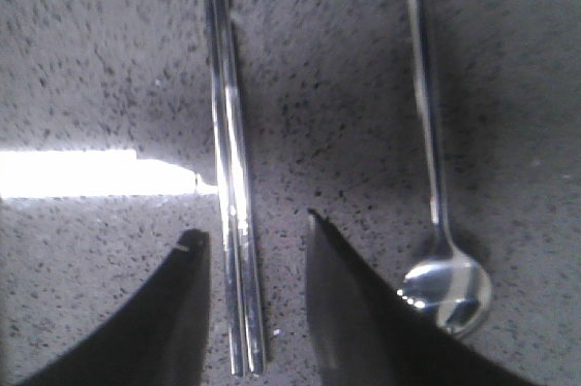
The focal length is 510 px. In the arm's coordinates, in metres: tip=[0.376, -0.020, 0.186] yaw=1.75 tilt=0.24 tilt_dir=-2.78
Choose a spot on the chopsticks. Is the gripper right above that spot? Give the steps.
Chopsticks: at (230, 148)
Where the gripper would land: (270, 184)
Gap right in the image ~ -0.015 m
Gap up in the image ~ 0.015 m
Image right, in the arm's axes = (cos(yaw), sin(yaw)) = (cos(1.75), sin(1.75)) = (-0.178, 0.984)
Image up, in the arm's axes = (-sin(yaw), cos(yaw)) = (-0.984, -0.178)
Move = gap right * image right + gap up * image up = -0.015 * (-0.178, 0.984) + 0.015 * (-0.984, -0.178) = (-0.012, -0.017) m
Target = tip + move = (0.376, -0.020) + (-0.012, -0.017) = (0.364, -0.037) m
Distance to move = sqrt((-0.012)**2 + (-0.017)**2) = 0.021 m
Lined up (within 0.02 m)? 0.021 >= 0.02, so no
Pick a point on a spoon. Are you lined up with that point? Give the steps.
Spoon: at (427, 117)
Where the gripper would land: (270, 184)
Gap right in the image ~ 0.058 m
Gap up in the image ~ 0.024 m
Image right, in the arm's axes = (cos(yaw), sin(yaw)) = (cos(1.75), sin(1.75)) = (-0.178, 0.984)
Image up, in the arm's axes = (-sin(yaw), cos(yaw)) = (-0.984, -0.178)
Move = gap right * image right + gap up * image up = 0.058 * (-0.178, 0.984) + 0.024 * (-0.984, -0.178) = (-0.034, 0.053) m
Target = tip + move = (0.376, -0.020) + (-0.034, 0.053) = (0.342, 0.033) m
Distance to move = sqrt((-0.034)**2 + 0.053**2) = 0.063 m
Lined up (within 0.02 m)? 0.063 >= 0.02, so no
